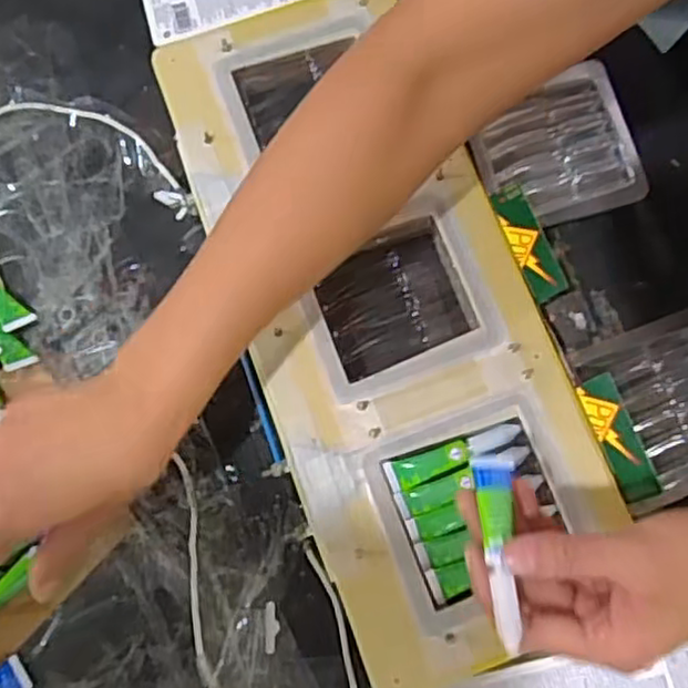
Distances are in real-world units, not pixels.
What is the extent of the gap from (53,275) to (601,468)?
1.207 ft

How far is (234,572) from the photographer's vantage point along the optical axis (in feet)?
1.520

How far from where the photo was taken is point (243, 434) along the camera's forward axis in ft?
1.572

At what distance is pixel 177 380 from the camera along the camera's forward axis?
378mm

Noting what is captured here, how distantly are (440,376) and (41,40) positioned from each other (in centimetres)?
37.8

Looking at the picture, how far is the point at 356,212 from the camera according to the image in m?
0.370

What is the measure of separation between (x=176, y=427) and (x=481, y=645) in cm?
20.1

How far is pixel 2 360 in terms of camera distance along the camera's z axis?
0.479 metres

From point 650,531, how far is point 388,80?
0.229 meters

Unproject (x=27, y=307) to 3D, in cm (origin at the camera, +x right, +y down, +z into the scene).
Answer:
(-20.3, -2.4, 49.6)

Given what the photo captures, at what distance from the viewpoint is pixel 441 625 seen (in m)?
0.415

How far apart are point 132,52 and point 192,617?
0.388 m

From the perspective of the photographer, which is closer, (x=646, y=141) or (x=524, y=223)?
(x=524, y=223)

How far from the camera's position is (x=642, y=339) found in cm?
46.4

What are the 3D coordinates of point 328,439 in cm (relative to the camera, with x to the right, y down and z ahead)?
(-0.9, 5.5, 43.9)

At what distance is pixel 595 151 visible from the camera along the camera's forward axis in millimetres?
493

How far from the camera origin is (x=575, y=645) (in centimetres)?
31.5

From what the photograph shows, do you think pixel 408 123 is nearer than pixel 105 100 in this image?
Yes

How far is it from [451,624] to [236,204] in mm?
252

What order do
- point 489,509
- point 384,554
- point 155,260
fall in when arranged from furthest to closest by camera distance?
point 155,260 → point 384,554 → point 489,509

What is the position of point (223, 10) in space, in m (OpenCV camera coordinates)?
(-0.087, -0.240, 0.538)

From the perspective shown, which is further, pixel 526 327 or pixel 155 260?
pixel 155 260

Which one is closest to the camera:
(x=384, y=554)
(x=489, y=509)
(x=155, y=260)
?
(x=489, y=509)
